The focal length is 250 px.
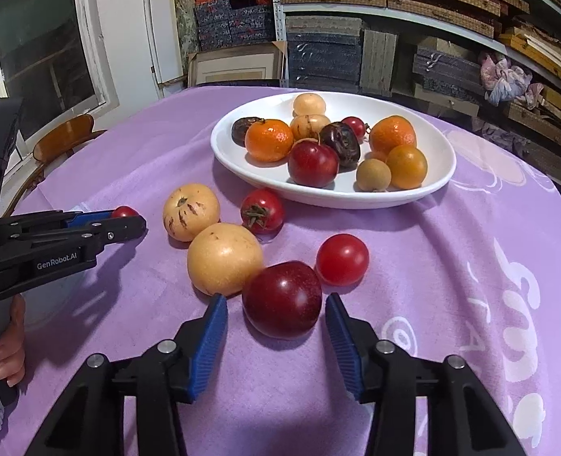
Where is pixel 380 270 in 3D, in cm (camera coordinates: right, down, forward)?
(6.5, 2.7, 15.1)

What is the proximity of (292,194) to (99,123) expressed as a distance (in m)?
1.39

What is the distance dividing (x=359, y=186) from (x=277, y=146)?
82 millimetres

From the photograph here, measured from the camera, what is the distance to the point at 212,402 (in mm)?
101

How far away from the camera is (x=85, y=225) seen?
0.410ft

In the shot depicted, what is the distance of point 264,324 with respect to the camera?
0.363ft

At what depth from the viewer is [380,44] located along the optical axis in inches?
35.74

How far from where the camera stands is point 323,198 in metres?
0.16

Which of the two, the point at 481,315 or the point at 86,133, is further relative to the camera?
the point at 86,133

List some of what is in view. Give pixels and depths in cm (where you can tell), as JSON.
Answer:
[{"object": "dark red plum", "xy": [283, 299], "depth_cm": 10.9}, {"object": "round tomato", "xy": [342, 258], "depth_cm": 13.5}, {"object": "wooden chair", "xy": [64, 137]}, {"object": "white oval dish", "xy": [436, 165], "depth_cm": 20.3}, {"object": "stemmed tomato", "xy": [262, 211], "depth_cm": 16.1}]

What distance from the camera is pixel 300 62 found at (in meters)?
1.14

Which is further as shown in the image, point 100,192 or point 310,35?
point 310,35

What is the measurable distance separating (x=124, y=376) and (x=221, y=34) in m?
1.74

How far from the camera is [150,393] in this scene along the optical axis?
0.167ft

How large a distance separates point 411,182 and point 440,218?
3.8cm

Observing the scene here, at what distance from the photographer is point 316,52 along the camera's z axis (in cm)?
106.4

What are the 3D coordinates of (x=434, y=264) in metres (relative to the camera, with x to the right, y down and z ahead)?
(0.110, 0.025, 0.151)

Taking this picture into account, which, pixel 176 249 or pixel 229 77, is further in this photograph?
pixel 229 77
